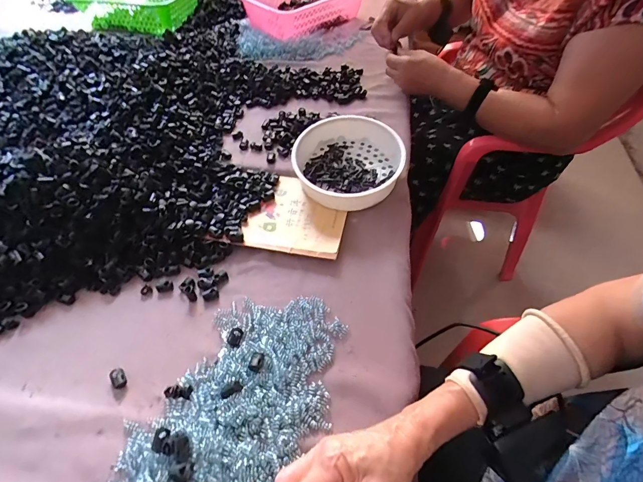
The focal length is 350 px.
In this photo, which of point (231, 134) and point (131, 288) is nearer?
point (131, 288)

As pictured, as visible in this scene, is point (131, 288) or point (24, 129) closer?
point (131, 288)

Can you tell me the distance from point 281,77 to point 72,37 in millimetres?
455

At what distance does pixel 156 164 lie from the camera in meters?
0.52

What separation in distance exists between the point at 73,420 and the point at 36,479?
0.169 ft

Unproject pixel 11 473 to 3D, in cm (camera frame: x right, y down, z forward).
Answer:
(-29.1, 21.8, 32.6)

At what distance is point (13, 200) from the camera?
43.8 centimetres

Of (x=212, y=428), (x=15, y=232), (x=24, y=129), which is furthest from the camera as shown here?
(x=24, y=129)

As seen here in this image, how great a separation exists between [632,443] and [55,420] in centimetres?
49.8

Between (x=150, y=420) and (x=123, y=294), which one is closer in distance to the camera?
(x=150, y=420)

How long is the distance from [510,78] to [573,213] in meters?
1.05

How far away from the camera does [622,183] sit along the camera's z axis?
1319 millimetres

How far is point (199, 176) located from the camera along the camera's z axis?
534 mm

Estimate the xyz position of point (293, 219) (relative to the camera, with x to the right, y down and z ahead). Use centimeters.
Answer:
(-4.0, -3.2, 50.5)

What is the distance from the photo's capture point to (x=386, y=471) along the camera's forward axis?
26.5 cm

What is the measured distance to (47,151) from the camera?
470mm

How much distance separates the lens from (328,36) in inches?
33.40

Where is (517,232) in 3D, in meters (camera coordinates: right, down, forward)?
(0.543, -0.024, 0.965)

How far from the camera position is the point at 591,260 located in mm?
1516

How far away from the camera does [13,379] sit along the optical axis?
1.254ft

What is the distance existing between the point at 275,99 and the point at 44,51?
48.0 cm

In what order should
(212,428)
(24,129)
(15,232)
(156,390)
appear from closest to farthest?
1. (212,428)
2. (156,390)
3. (15,232)
4. (24,129)

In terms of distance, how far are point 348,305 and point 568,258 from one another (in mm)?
1540
